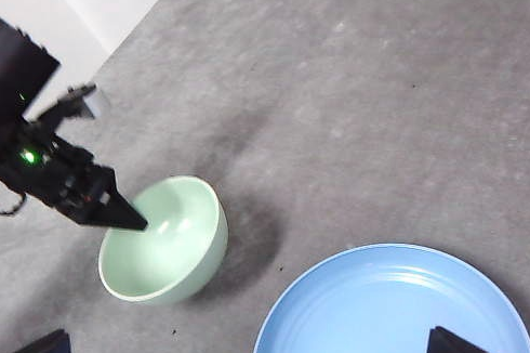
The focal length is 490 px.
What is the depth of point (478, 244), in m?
0.395
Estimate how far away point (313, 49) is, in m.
0.636
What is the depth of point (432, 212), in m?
0.429
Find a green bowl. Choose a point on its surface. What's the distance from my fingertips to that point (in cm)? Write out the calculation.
Where the fingertips would meet: at (252, 344), depth ≈ 12.3 cm
Green bowl: at (159, 265), depth ≈ 51.2 cm
Forward = object depth - fingertip depth = 51.2 - 12.3 = 38.9 cm
Right of the fingertips ≈ -9.5 cm
Down from the fingertips ≈ 1.1 cm
Straight-line distance = √(forward² + right² + down²) = √(38.9² + (-9.5)² + 1.1²) = 40.1 cm
